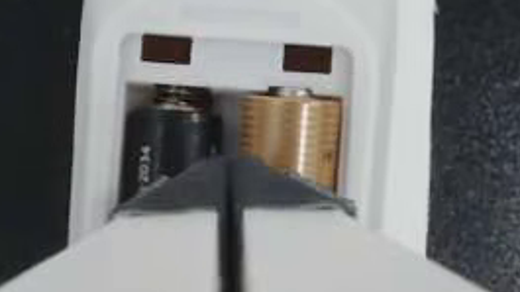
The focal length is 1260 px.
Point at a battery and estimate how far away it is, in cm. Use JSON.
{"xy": [169, 134], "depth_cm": 17.7}
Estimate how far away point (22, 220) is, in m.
0.194
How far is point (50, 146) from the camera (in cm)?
19.5
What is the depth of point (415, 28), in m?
0.195
